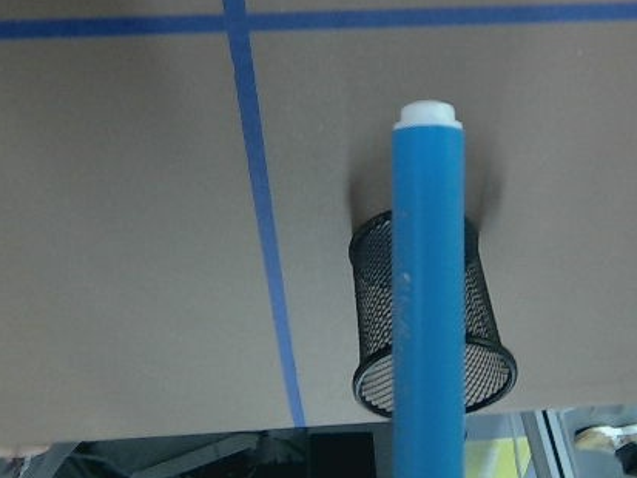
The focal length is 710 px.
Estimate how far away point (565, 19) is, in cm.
34.3
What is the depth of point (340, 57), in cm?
34.8
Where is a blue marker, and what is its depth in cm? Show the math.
Position in the image: (426, 213)
Edges: (394, 333), (463, 333)
Size in pixels = 463 - 394 = 69 px
Real size ≈ 1.4 cm
Distance = focal length × real size / size in pixels = 710 × 1.4 / 69 = 14.4 cm
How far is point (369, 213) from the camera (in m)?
0.435
